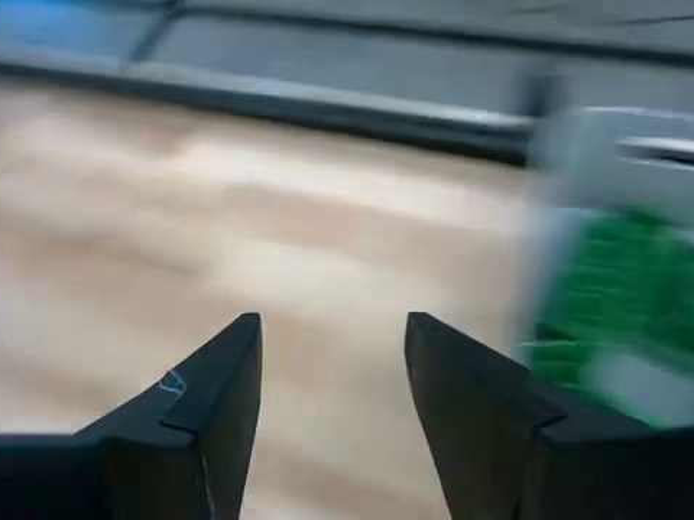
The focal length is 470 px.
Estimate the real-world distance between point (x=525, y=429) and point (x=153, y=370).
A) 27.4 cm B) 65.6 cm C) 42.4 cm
A)
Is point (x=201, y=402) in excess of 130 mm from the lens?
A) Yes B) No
B)
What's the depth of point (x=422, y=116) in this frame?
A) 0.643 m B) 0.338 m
B)
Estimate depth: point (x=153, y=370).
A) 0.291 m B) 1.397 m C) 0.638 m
A)
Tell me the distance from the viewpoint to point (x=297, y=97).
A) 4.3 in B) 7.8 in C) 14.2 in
C)
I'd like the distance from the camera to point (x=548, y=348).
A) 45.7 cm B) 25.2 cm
B)
